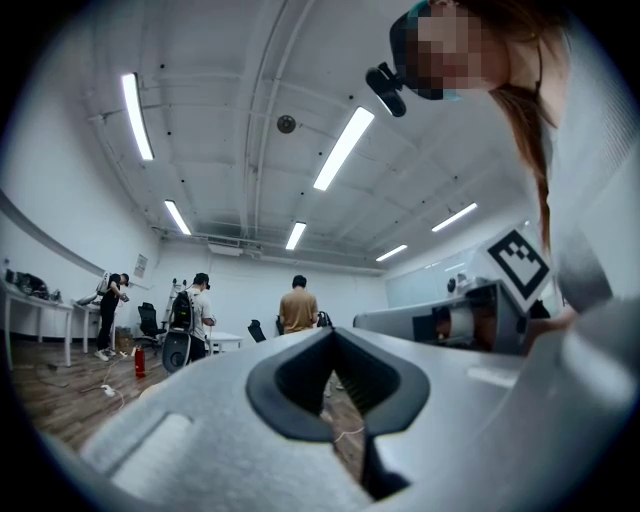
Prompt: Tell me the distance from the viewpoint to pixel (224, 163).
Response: Estimated at 1922 mm.

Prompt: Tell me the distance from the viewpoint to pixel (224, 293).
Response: Estimated at 3366 mm.

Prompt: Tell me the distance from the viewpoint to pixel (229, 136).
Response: Estimated at 1569 mm.

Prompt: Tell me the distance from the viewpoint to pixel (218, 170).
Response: Estimated at 2025 mm.

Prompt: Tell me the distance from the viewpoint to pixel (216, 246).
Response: Estimated at 3213 mm.

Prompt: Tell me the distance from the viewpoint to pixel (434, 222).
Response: Estimated at 3818 mm.

